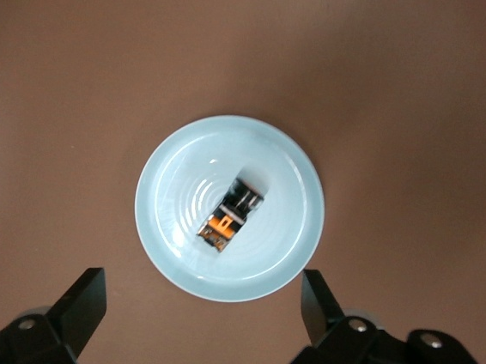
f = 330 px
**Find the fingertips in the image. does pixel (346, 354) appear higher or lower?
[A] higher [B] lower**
B

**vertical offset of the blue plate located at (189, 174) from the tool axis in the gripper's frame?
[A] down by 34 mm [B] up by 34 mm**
B

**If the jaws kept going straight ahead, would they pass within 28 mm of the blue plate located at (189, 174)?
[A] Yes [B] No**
B

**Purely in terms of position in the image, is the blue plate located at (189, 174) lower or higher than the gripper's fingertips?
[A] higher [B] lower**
A

